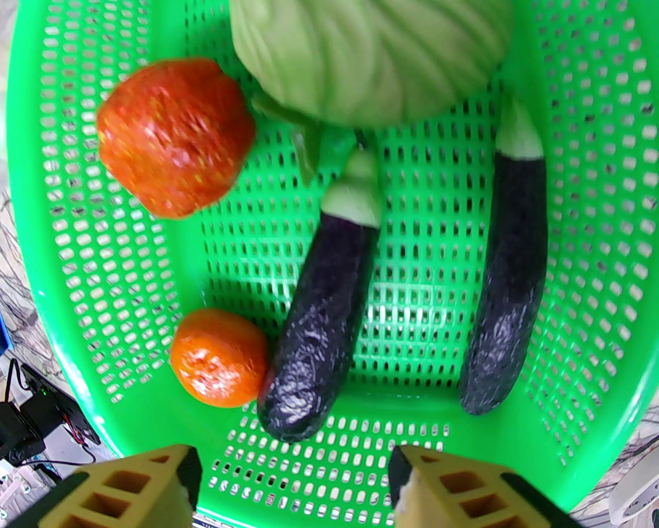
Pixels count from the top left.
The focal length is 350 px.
farther from viewpoint pixel (x=357, y=421) vs pixel (x=324, y=256) - Pixel (x=357, y=421)
further back: pixel (x=172, y=266) or pixel (x=484, y=369) - Pixel (x=172, y=266)
closer to viewer pixel (x=57, y=235) vs pixel (x=96, y=308) - Pixel (x=57, y=235)
lens-to-pixel (x=207, y=359) distance - 0.183 meters
pixel (x=96, y=308) to pixel (x=57, y=235) dist - 0.044 meters
